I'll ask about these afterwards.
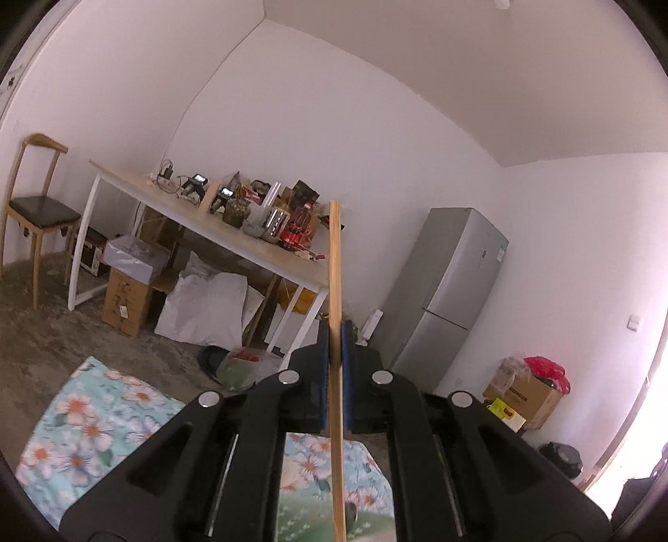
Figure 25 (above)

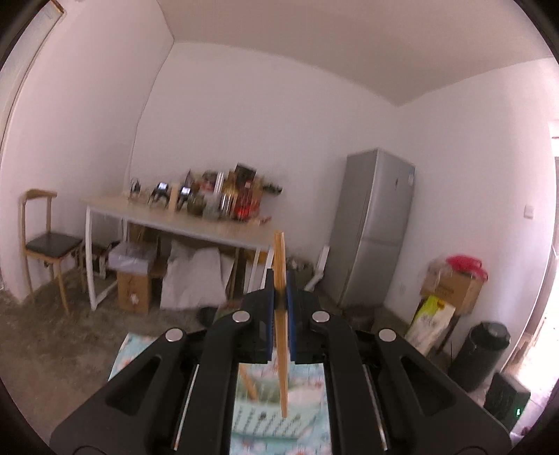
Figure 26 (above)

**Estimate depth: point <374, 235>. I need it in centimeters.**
195 cm

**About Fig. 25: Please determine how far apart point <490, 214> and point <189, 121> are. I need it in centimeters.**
324 cm

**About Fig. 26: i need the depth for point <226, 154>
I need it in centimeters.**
216 cm

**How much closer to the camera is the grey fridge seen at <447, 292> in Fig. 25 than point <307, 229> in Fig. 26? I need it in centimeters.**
58 cm

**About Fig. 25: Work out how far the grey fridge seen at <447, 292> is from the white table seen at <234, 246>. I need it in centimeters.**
159 cm

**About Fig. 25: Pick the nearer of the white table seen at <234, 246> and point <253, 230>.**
The white table seen at <234, 246>

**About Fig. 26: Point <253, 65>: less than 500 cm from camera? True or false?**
True

